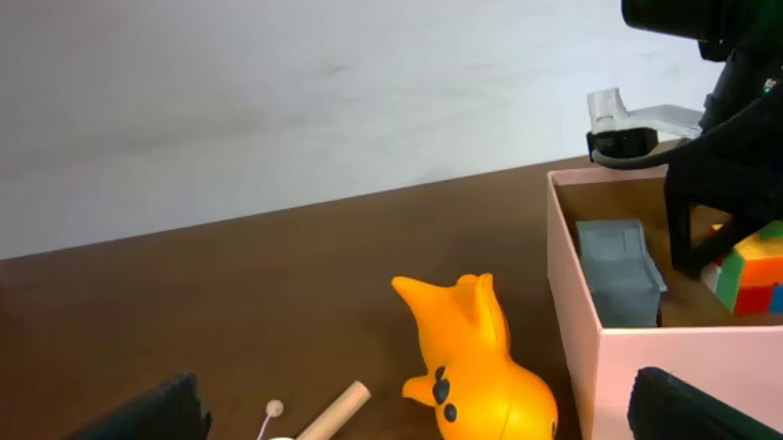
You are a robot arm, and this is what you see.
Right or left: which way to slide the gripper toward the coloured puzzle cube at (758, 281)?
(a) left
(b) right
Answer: (b) right
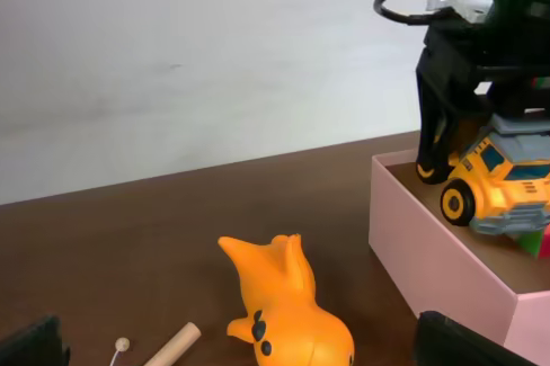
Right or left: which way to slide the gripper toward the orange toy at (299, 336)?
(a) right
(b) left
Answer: (a) right
